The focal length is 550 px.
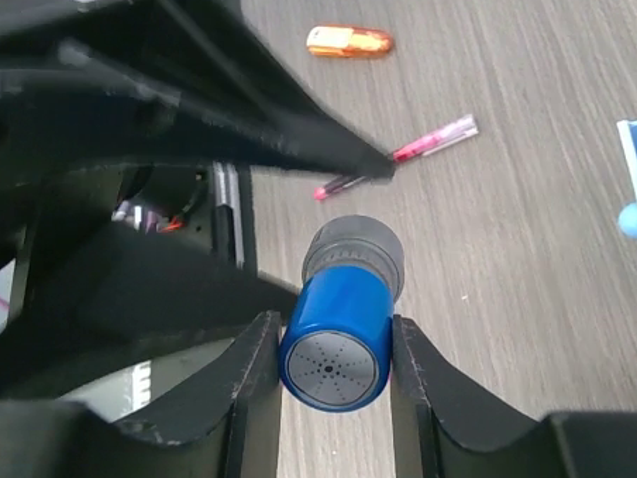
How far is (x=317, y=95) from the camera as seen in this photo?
0.495 metres

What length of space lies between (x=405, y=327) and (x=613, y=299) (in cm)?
23.6

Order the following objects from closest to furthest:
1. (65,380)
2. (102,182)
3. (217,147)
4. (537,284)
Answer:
(217,147) < (65,380) < (102,182) < (537,284)

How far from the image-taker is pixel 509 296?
1.134 feet

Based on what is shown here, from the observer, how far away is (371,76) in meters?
0.466

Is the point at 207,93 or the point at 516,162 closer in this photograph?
the point at 207,93

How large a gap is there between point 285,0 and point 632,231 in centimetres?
41.6

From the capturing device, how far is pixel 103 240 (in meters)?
0.185

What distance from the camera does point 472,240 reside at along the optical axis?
1.219 ft

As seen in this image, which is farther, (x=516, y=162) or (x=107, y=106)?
(x=516, y=162)

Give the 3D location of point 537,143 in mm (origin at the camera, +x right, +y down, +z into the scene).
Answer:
(147, -64, 363)

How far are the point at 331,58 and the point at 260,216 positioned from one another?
15.5 cm

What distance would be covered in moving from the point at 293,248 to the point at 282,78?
0.983 feet

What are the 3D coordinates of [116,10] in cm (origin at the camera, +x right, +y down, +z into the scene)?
(-4.5, -5.1, 12.7)

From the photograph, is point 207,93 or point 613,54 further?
point 613,54

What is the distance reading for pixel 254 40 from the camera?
0.165m

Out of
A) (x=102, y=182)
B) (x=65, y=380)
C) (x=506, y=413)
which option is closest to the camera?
(x=506, y=413)

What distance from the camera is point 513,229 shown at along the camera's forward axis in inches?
14.03

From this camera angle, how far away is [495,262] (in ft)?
1.173

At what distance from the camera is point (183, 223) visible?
0.537m

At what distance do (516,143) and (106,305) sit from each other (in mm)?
299

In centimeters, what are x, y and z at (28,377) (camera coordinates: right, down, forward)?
(-7.3, 3.5, 14.2)

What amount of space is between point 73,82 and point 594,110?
0.337 m
